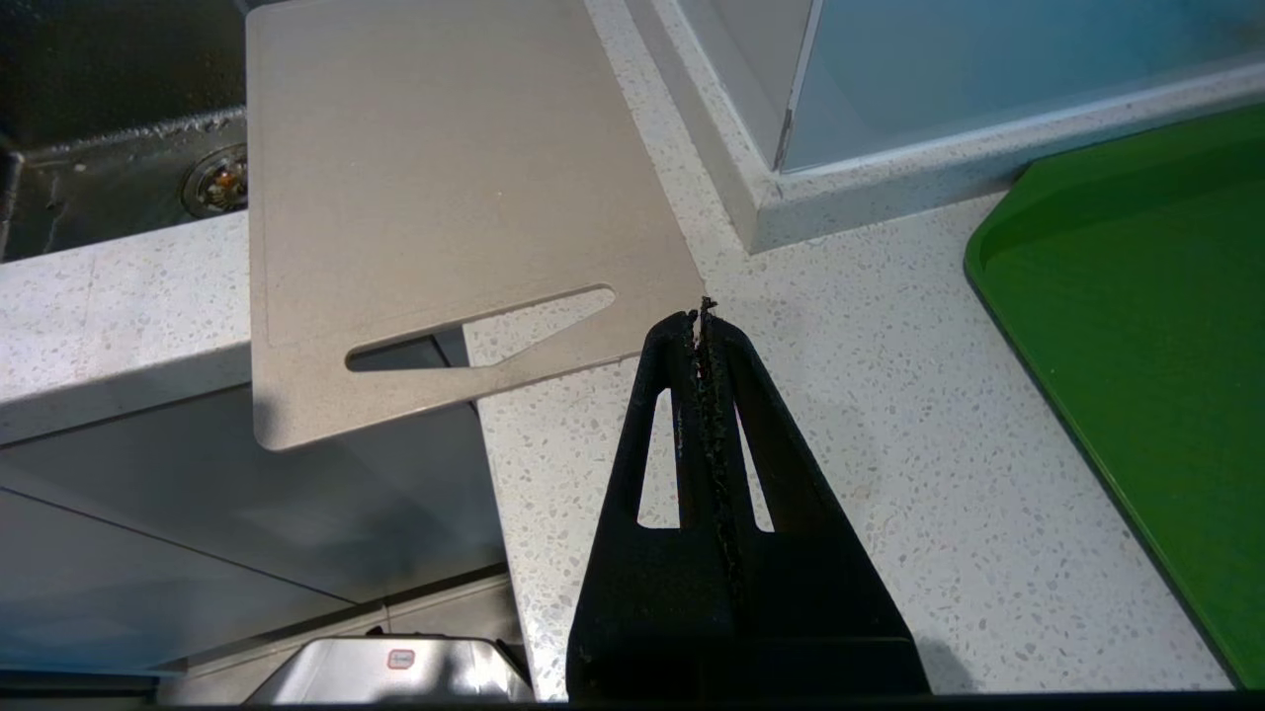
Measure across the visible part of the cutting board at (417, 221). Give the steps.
Actual size ≈ 25.5 cm
Edges: (250, 225), (673, 216)
Size in pixels = √((673 - 250)² + (225 - 216)²) = 423 px
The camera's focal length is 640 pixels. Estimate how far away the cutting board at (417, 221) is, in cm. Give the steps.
Distance = focal length × actual size / size in pixels = 640 × 25.5 / 423 = 38.6 cm
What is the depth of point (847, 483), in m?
0.30
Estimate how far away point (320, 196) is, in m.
0.39
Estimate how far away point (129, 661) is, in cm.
90.0
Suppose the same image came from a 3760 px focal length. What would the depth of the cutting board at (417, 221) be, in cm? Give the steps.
Distance = focal length × actual size / size in pixels = 3760 × 25.5 / 423 = 226.7 cm
